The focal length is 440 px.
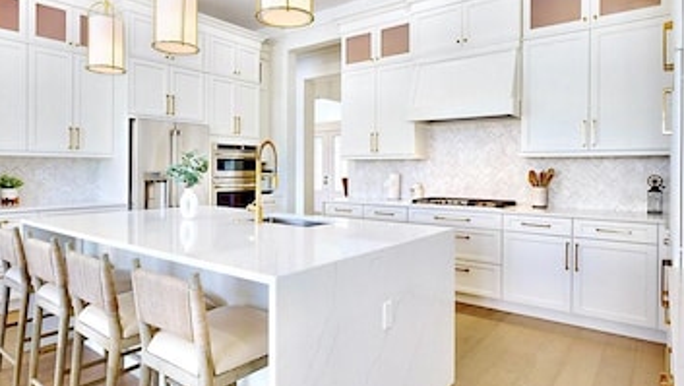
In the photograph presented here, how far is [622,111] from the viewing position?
3.39m

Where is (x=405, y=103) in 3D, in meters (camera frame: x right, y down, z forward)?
(0.63, -0.91, 4.47)

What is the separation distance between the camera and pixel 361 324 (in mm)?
1745

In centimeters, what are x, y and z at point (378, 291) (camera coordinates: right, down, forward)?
(14, 40, 183)

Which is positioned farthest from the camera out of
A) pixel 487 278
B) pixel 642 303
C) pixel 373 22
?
pixel 373 22

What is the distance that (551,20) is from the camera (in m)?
3.64

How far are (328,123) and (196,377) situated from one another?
8951mm

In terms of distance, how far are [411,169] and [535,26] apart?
1.82 m

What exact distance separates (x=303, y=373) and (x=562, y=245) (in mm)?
2691

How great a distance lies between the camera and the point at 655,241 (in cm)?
313

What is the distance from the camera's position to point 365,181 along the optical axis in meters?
5.27

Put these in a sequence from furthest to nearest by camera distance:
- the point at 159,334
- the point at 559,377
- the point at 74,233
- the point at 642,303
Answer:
the point at 642,303
the point at 559,377
the point at 74,233
the point at 159,334

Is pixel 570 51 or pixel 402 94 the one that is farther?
pixel 402 94

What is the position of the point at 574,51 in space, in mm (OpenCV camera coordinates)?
(1822, -1127, 3559)

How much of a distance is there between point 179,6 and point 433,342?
7.01 feet

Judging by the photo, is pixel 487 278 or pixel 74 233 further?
pixel 487 278

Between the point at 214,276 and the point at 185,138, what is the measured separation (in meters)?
2.92

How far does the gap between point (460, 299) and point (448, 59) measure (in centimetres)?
219

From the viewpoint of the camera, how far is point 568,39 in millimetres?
3577

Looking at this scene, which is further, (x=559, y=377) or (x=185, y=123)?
(x=185, y=123)

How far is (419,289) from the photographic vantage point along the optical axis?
2116 mm

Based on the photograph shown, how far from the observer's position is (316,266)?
1.49m

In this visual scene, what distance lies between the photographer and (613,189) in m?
3.70
